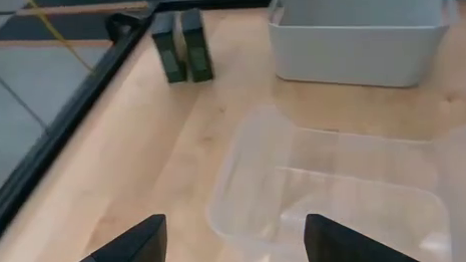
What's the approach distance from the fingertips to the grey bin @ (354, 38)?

about 29.0 cm

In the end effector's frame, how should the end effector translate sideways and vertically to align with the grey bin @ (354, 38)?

15.5 cm to the right and 7.7 cm up

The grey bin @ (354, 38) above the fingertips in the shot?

yes

